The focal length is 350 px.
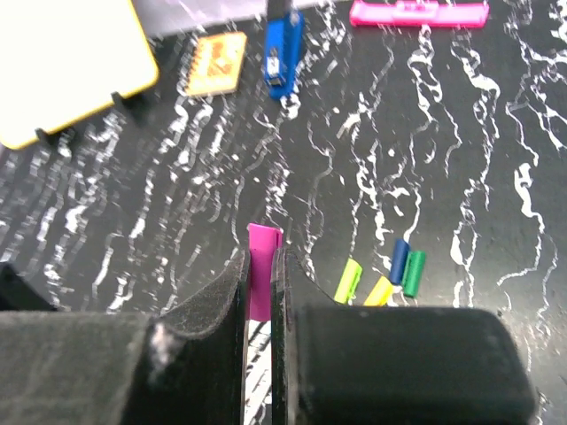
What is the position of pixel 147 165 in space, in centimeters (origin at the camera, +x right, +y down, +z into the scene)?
(-19.2, -7.1, 48.8)

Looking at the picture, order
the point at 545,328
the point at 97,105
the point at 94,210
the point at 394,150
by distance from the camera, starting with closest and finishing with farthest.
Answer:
1. the point at 545,328
2. the point at 394,150
3. the point at 94,210
4. the point at 97,105

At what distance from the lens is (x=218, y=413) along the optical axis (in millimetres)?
69

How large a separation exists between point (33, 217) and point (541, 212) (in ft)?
2.136

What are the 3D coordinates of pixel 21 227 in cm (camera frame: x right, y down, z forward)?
(-40.2, 1.9, 52.7)

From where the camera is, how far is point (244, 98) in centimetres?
47.5

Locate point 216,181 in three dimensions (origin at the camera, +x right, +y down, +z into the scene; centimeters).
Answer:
(-8.4, -4.2, 43.4)

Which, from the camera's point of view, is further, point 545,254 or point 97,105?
point 97,105

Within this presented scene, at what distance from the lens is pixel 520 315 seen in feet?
0.908

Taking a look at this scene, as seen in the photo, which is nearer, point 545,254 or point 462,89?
point 545,254

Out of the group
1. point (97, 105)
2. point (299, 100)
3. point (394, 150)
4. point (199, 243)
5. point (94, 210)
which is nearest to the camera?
point (394, 150)

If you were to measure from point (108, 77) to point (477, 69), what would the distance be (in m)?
0.502

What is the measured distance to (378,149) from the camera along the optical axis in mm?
377

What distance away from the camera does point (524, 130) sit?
0.332m

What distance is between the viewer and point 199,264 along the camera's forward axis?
1.300 ft

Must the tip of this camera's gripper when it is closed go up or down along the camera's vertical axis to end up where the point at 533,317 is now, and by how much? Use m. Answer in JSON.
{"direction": "down", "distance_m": 0.064}

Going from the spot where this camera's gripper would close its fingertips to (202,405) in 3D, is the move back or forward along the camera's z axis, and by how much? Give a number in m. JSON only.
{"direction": "back", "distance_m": 0.092}

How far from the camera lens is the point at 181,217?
0.431 m

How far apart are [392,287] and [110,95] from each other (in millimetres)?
489

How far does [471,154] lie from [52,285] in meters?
0.531

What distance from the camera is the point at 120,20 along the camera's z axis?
51.0cm

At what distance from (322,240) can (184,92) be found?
1.073 ft

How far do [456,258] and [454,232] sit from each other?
0.082 ft

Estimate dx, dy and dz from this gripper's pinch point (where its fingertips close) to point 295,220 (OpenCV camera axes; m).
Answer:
(0.020, -0.012, 0.228)

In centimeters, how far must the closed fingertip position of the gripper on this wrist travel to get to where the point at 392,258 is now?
20.3

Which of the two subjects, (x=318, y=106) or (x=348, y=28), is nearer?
(x=318, y=106)

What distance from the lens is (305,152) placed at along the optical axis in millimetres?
407
